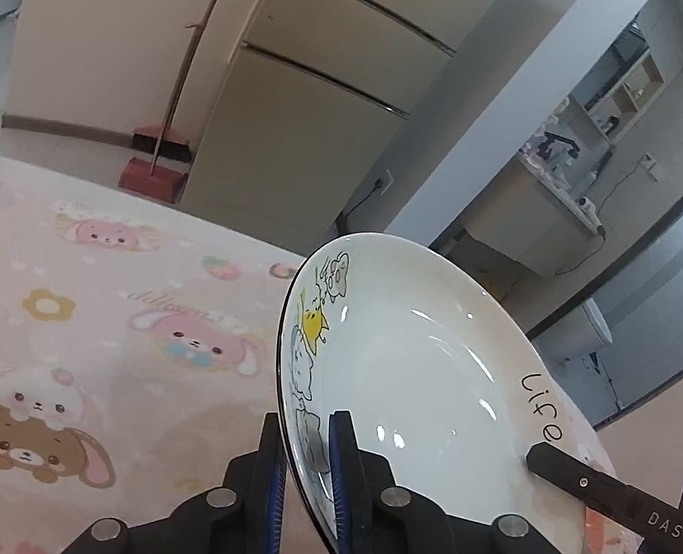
Report the depth value at the spot at (460, 460). (in centimeters)
17.1 cm.
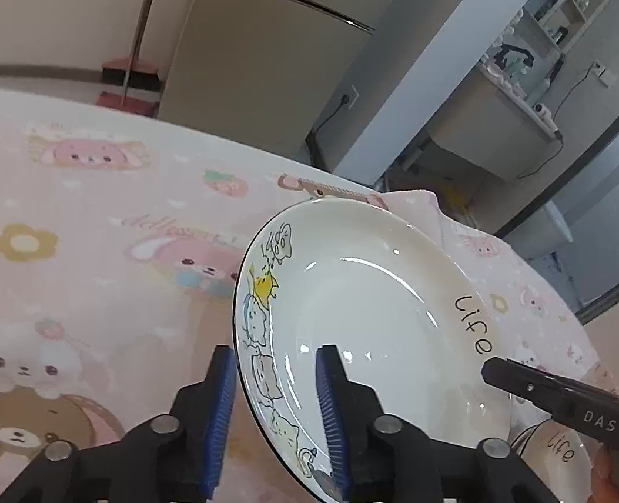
Report the depth value at the spot at (191, 235). (in centimeters)
19.9 cm.
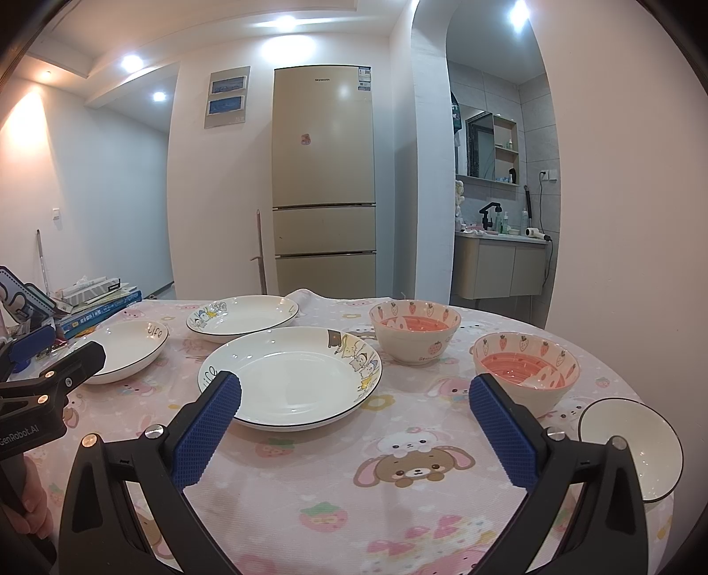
Report the depth value at the spot at (381, 285). (in centimeters)
201.1 cm.
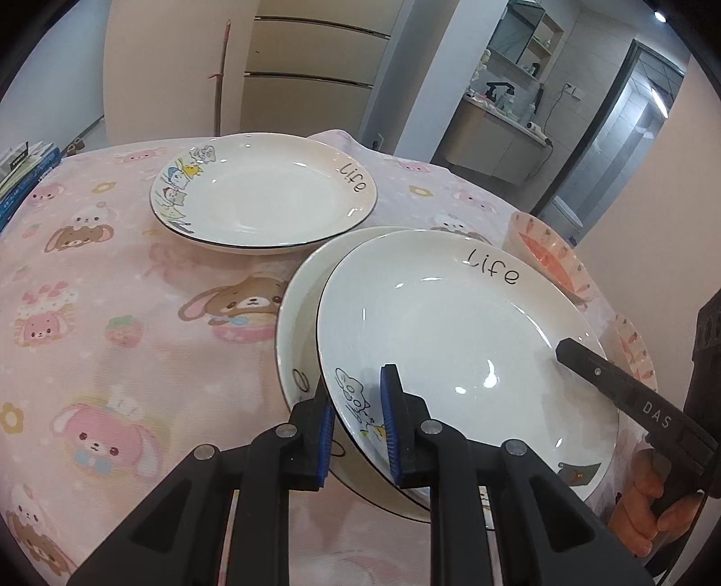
Report the depth value at the spot at (369, 380). (in centimeters)
12.8 cm.
